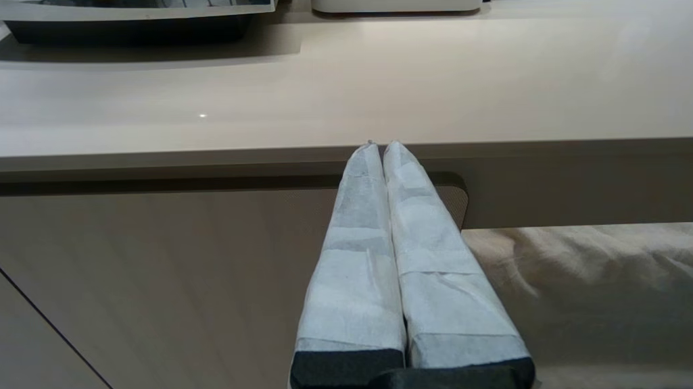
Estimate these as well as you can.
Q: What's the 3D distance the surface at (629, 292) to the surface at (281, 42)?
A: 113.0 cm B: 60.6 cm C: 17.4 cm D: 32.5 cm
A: B
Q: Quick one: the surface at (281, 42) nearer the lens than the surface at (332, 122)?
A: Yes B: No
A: B
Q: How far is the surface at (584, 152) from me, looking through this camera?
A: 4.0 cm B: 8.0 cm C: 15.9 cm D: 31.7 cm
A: D
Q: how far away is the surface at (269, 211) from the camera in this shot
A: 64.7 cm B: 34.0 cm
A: B
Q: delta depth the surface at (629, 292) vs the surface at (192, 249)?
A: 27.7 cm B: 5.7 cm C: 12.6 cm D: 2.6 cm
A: A
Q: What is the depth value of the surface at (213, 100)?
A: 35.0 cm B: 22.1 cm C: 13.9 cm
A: A
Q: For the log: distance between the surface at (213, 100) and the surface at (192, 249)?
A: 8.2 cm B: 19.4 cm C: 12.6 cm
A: C
